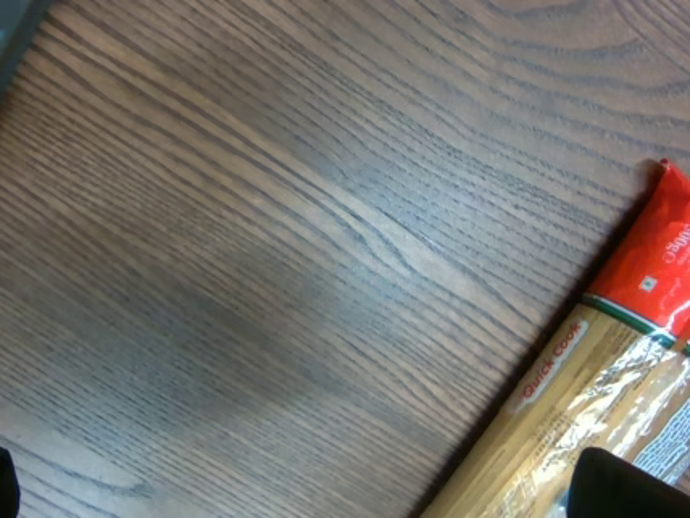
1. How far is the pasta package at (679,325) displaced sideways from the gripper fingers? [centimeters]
Right by 16.5 centimeters.
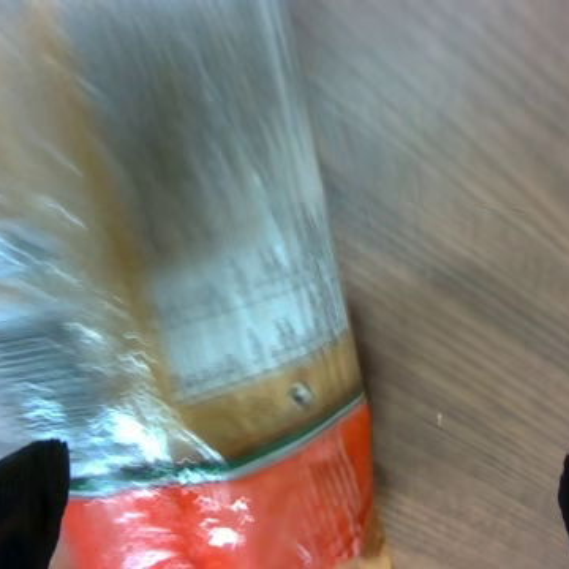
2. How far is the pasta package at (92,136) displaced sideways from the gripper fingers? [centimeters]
Left by 5.4 centimeters.
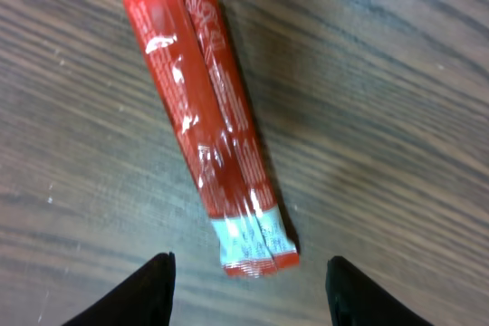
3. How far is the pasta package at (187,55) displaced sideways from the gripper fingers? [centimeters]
Left by 2.1 centimeters.
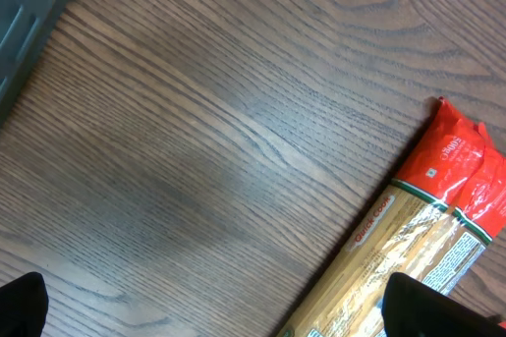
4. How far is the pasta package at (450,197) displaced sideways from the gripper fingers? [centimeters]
Right by 16.5 centimeters.
